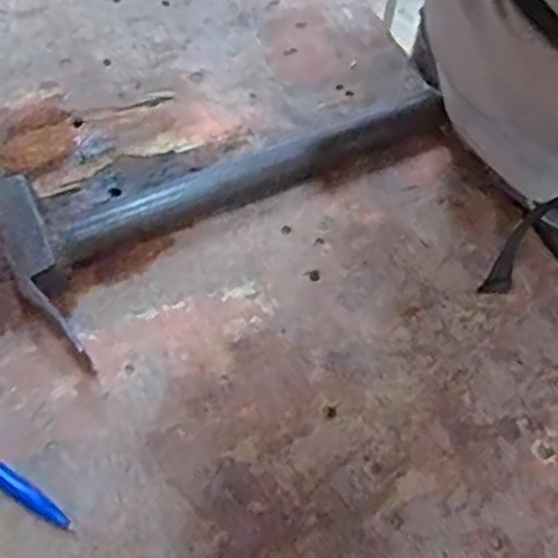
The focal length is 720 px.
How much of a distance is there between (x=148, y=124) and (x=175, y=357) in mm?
172

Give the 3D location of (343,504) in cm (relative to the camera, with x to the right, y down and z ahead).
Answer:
(3.4, 11.5, 38.7)

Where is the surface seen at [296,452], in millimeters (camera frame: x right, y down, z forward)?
(10, 92, 399)

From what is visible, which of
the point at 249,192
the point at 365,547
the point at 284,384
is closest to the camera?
the point at 365,547

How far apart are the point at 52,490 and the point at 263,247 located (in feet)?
0.581

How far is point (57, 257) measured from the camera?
0.418m

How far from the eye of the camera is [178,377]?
1.369ft

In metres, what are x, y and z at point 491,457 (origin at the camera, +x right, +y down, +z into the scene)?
(0.115, 0.096, 0.397)

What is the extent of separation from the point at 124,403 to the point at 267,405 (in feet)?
0.256

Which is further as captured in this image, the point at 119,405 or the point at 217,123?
the point at 217,123

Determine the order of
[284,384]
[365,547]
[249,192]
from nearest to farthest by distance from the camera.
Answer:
[365,547] → [284,384] → [249,192]

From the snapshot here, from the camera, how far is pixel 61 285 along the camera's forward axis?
0.441m

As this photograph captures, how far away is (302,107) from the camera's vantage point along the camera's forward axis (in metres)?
0.510

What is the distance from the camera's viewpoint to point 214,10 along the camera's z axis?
21.75 inches

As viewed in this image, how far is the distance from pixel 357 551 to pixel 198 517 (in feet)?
0.268

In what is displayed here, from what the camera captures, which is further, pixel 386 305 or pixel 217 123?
pixel 217 123

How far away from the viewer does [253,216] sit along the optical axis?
0.465 m

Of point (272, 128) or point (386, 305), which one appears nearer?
point (386, 305)

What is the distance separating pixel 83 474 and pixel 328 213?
0.681 feet

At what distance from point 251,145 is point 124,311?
0.472 ft

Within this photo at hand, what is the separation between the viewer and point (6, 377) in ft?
1.363

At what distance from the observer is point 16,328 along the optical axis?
0.428 m

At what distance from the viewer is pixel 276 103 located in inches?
20.08
